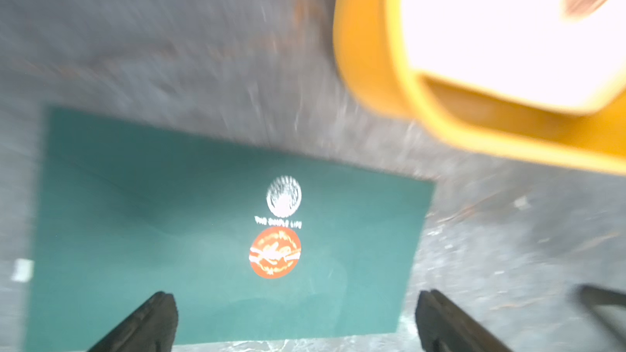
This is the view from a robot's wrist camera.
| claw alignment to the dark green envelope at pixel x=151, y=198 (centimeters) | left 7, up 1 |
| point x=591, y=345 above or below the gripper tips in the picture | below |
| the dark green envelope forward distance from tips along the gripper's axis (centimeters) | 4 |
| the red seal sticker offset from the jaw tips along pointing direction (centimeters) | 5 |
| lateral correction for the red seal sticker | left |
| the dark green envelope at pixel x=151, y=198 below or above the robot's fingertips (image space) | above |
